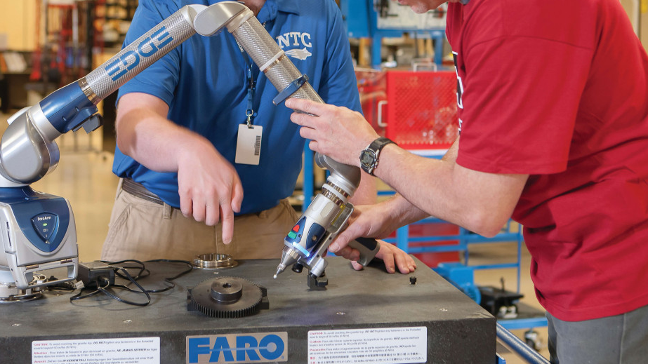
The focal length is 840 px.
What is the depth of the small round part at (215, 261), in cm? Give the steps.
Endpoints: (192, 263), (237, 261)
Physical size ≈ 8.0 cm
Size in pixels = √((237 - 192)² + (263 - 261)²) = 45 px
Depth = focal length × physical size / size in pixels = 840 × 8.0 / 45 = 149.3 cm
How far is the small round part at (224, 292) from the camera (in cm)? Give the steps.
Endpoints: (210, 292), (242, 292)
Physical size ≈ 4.6 cm
Size in pixels = 242 - 210 = 32 px
Depth = focal length × physical size / size in pixels = 840 × 4.6 / 32 = 120.7 cm
